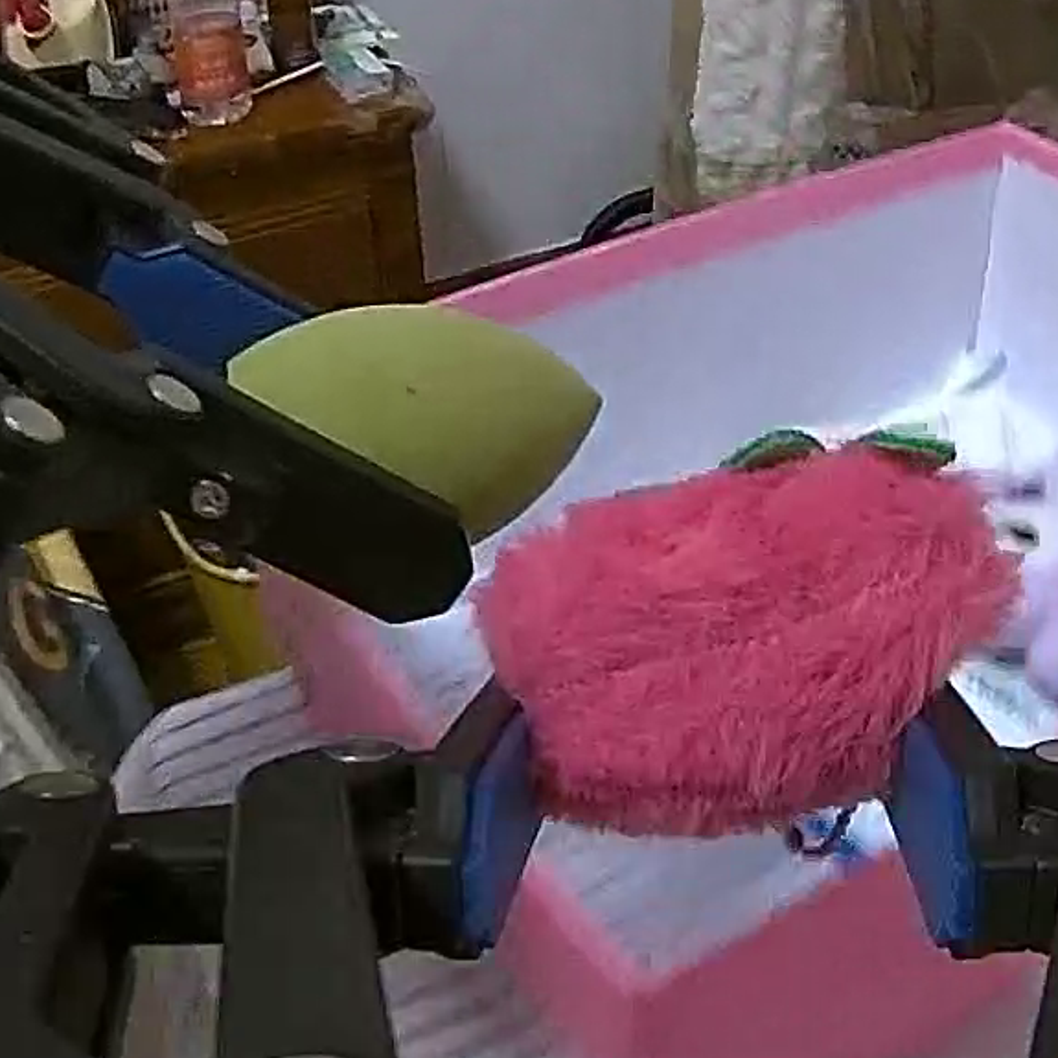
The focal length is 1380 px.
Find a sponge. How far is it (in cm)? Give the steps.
Pixel: (449, 403)
Opposite edges: (311, 318), (558, 475)
Apparent size = √((558 - 311)² + (475 - 318)²) = 293 px
Real size ≈ 4.3 cm
Distance from the camera = focal length · real size / apparent size = 1380 · 4.3 / 293 = 20.3 cm
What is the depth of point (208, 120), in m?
1.101
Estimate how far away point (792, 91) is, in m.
1.065
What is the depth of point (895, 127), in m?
1.308
